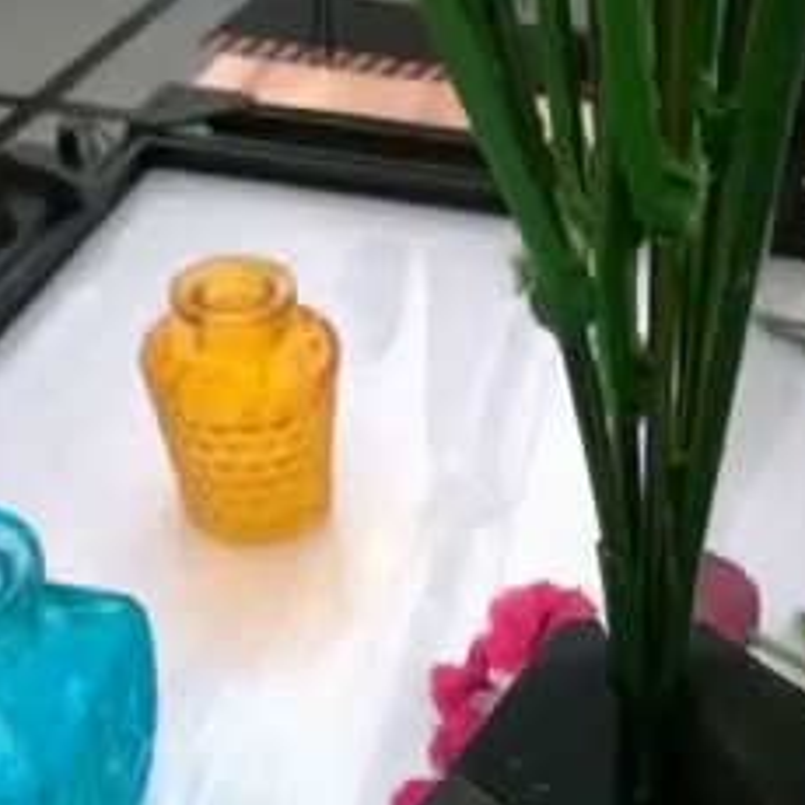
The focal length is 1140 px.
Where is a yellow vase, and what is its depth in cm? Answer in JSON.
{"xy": [243, 393], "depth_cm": 42.4}
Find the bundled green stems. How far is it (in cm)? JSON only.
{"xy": [635, 274], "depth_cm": 8.3}
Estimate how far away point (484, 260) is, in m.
0.650
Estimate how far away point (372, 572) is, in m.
0.462
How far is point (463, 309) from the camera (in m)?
0.611
